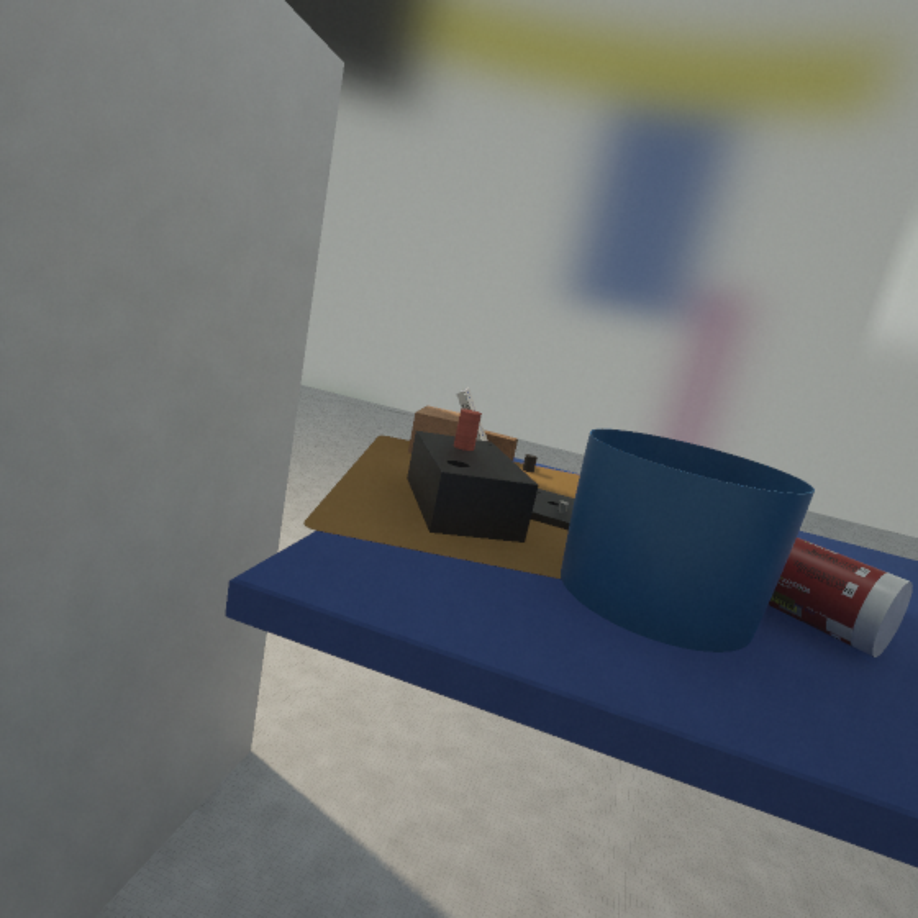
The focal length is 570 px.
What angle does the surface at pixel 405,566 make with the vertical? 90°.
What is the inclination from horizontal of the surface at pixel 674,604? 87°.
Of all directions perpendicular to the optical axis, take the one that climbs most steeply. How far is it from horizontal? 77°.
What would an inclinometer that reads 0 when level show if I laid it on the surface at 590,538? 87°.
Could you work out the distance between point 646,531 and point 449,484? 18.2 cm.
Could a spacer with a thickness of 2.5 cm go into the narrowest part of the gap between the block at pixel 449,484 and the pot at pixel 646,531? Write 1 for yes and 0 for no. 1
